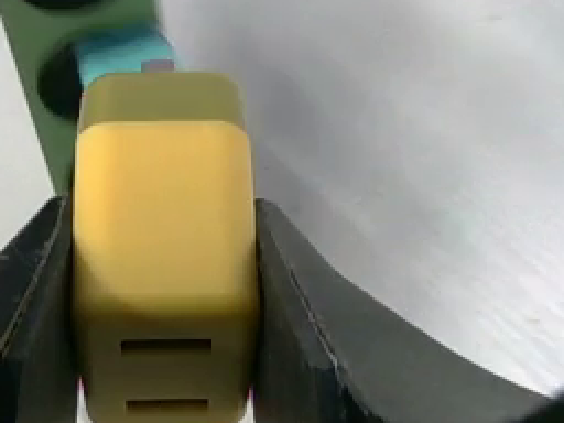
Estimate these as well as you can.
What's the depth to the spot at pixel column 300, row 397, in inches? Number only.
3.2
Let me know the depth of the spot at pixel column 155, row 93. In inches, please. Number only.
5.3
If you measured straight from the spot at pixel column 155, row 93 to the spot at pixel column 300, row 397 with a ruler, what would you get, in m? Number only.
0.067
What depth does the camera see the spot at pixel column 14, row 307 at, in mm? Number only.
93
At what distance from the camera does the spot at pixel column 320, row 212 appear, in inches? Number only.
14.5
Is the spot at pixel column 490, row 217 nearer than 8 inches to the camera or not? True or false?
false
